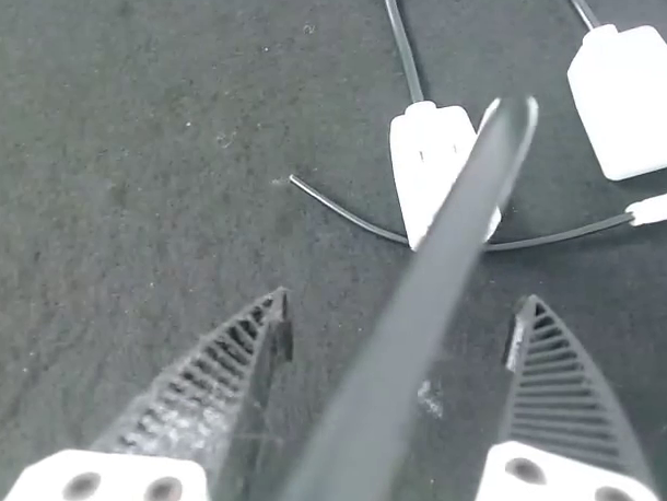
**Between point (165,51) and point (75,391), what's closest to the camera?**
point (75,391)

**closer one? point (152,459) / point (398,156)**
point (152,459)

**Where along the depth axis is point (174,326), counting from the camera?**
19.2 centimetres

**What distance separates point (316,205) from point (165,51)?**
10.2 centimetres

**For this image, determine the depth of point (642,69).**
17.2 centimetres

